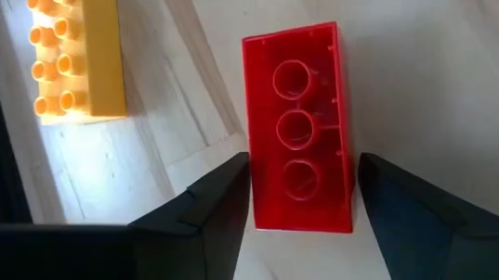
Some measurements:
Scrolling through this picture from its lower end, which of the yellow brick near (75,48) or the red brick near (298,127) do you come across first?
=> The red brick.
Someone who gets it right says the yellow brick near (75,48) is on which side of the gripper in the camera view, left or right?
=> Left.
